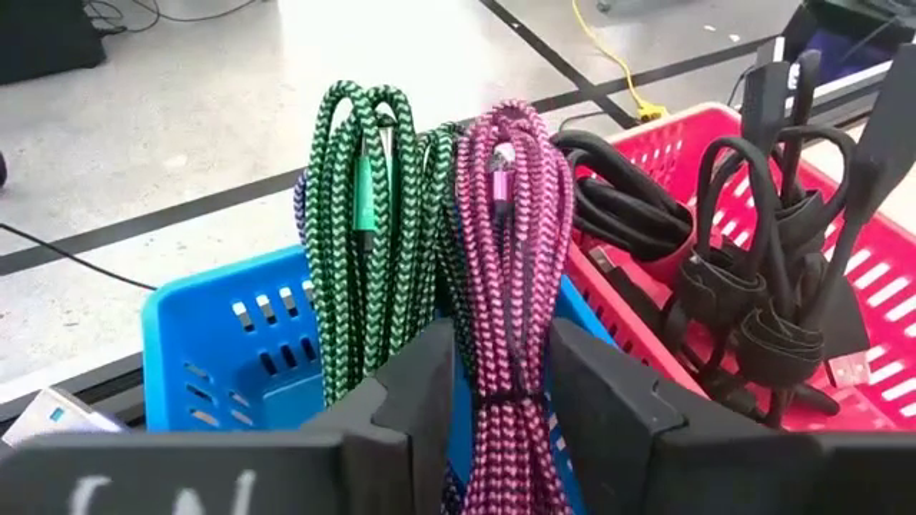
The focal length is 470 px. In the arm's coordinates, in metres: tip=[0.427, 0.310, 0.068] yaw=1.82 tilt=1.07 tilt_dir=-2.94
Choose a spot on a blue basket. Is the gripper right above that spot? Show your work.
Blue basket: at (231, 328)
Spot straight below the gripper: (504, 342)
Error right in the picture ≈ -0.079 m
Error up in the picture ≈ 0.021 m
Picture right, in the arm's axes = (cos(yaw), sin(yaw)) = (cos(1.82), sin(1.82)) = (-0.247, 0.969)
Picture up, in the arm's axes = (-sin(yaw), cos(yaw)) = (-0.969, -0.247)
Move = error right * picture right + error up * picture up = -0.079 * (-0.247, 0.969) + 0.021 * (-0.969, -0.247) = (-0.001, -0.082) m
Goal = tip + move = (0.427, 0.310) + (-0.001, -0.082) = (0.426, 0.228) m
Distance to move = sqrt((-0.001)^2 + (-0.082)^2) = 0.082 m
Lined up (within 0.02 m)? 0.082 >= 0.02, so no
